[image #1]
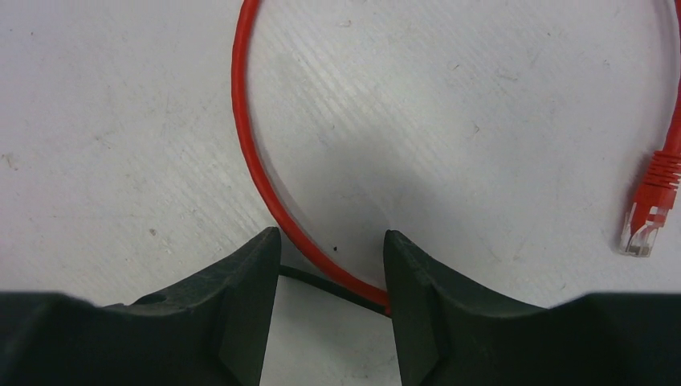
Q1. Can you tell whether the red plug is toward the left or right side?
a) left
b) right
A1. b

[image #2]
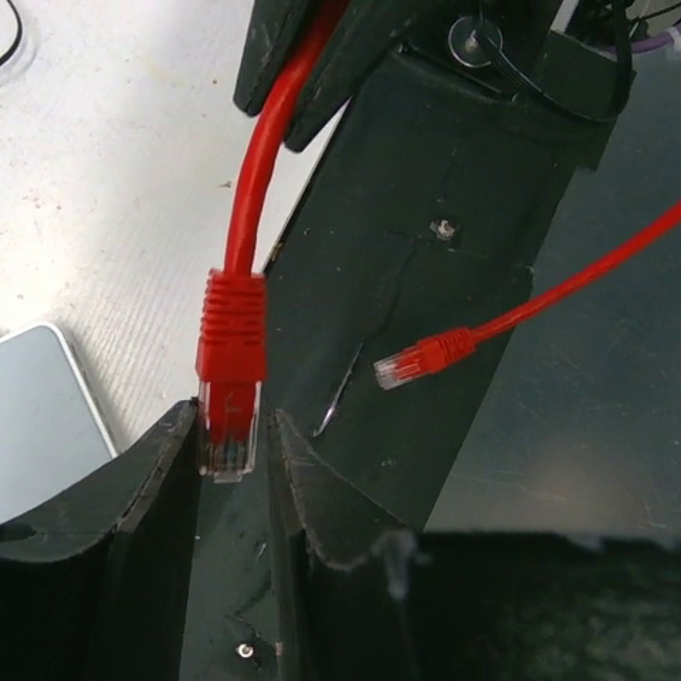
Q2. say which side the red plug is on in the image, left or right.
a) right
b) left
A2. b

